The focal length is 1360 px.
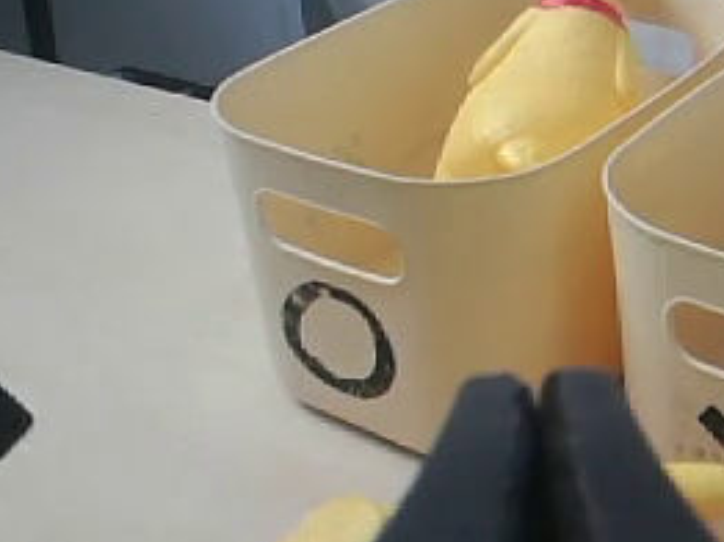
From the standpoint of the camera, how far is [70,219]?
0.829 m

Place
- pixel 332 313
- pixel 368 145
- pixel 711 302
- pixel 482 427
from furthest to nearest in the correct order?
pixel 368 145
pixel 332 313
pixel 711 302
pixel 482 427

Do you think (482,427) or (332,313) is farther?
(332,313)

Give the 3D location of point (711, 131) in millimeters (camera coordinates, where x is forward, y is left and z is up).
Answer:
(557, -146, 57)

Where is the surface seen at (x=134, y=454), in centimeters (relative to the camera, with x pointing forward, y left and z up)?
(62.5, 9.7, -7.8)

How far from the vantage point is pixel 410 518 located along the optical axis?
9.4 centimetres

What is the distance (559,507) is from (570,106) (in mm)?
512

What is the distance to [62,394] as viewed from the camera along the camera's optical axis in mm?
675

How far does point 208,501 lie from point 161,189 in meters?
0.300

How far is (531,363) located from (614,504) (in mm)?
461

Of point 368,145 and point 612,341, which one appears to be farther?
point 368,145

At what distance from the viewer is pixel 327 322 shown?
58.2cm

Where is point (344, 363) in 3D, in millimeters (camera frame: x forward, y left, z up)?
(590, 7, -39)

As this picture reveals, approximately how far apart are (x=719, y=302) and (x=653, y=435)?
3.18 inches

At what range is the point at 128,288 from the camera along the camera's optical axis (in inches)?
29.56

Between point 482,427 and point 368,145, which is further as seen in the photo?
point 368,145

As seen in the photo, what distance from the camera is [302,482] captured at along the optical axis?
592mm

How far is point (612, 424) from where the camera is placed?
10.4 cm

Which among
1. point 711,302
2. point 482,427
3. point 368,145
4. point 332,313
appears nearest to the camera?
point 482,427

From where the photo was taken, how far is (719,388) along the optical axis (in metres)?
0.468

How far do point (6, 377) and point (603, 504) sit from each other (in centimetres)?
62.8

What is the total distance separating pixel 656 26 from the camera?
0.681m

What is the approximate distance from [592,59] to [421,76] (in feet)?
0.375
